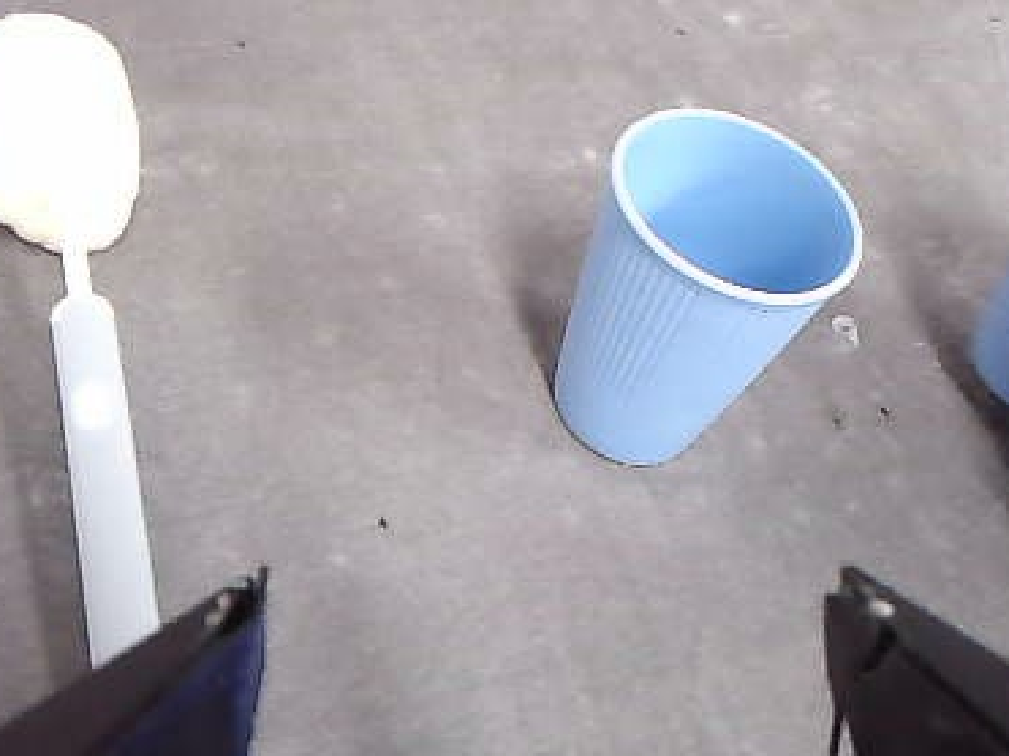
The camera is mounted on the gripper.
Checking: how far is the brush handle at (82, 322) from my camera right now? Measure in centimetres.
The depth is 38.1 cm.

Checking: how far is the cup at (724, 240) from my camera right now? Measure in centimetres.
The depth is 43.1 cm.

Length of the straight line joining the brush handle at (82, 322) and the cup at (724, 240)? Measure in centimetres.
Just about 21.3 cm.

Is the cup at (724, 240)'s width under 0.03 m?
No

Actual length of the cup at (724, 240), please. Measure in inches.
It's about 4.6 in long.

